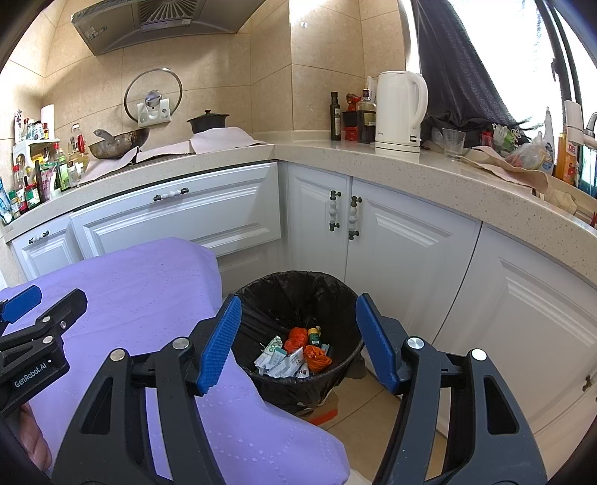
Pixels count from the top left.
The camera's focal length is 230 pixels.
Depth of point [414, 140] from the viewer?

~23.1 inches.

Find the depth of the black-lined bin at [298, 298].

~20.4 inches.

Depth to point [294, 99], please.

~33.5 inches.

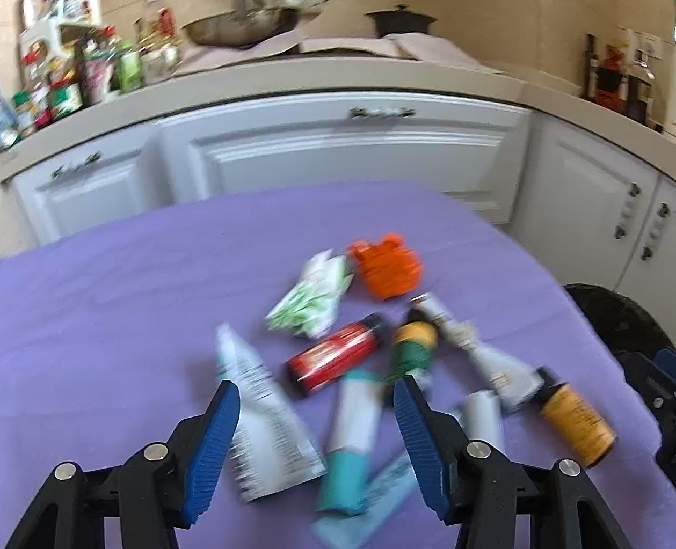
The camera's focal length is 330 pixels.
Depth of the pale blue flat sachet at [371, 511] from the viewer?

~4.6 inches.

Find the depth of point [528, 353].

~7.7 inches.

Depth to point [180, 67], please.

~21.1 inches.

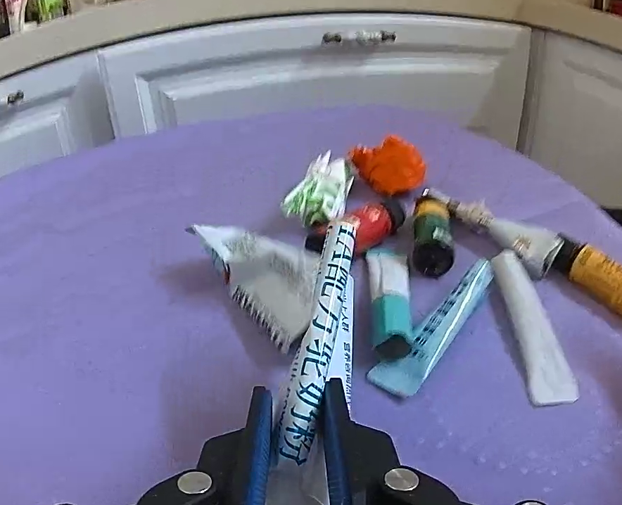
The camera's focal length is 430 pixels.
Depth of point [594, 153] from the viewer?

~26.8 inches.

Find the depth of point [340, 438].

~3.5 inches.

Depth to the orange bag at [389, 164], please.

~11.8 inches.

